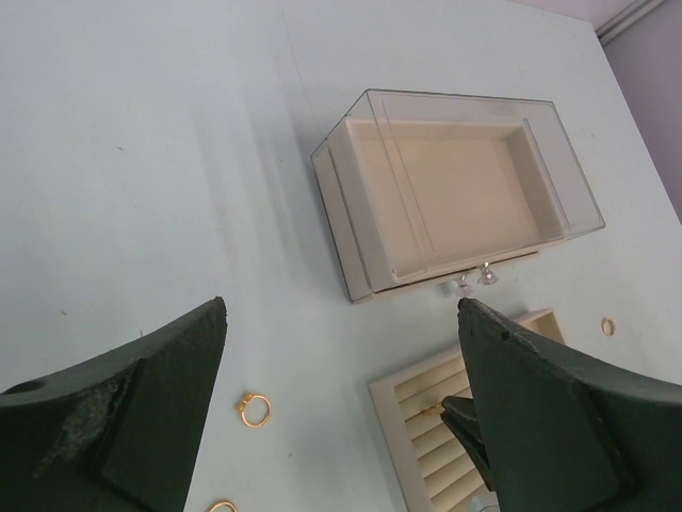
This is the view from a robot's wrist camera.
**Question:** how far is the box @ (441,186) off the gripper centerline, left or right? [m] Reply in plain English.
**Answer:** Laterally, the box @ (441,186) lies away from the gripper tips by 0.093m to the right.

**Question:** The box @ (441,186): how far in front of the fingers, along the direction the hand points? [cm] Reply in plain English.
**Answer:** The forward distance from the fingertips along the tool axis to the box @ (441,186) is 21.6cm.

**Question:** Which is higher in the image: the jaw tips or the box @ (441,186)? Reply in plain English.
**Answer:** In the image, the box @ (441,186) appears higher than the jaw tips.

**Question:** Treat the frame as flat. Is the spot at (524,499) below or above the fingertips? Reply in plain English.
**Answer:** The spot at (524,499) appears below the fingertips in the frame.

